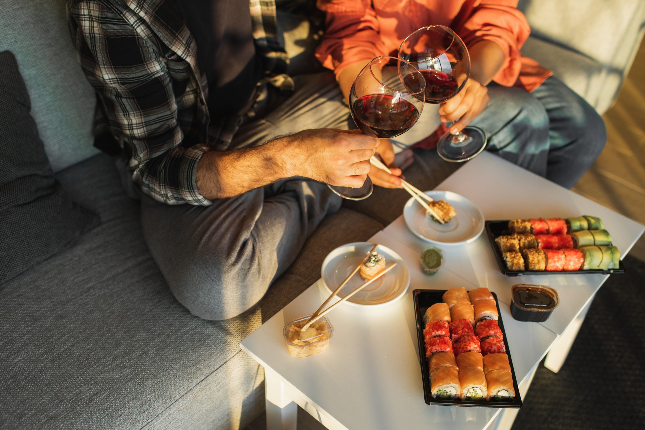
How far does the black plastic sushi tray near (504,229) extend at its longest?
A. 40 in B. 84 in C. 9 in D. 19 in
C.

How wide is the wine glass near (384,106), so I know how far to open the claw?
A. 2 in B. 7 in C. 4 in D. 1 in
C.

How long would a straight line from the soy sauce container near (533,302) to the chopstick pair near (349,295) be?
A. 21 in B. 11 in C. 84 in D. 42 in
B.

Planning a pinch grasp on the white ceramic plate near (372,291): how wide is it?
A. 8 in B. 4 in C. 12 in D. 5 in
D.

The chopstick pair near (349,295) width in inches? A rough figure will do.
1 in

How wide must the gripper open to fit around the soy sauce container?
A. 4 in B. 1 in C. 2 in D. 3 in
D.

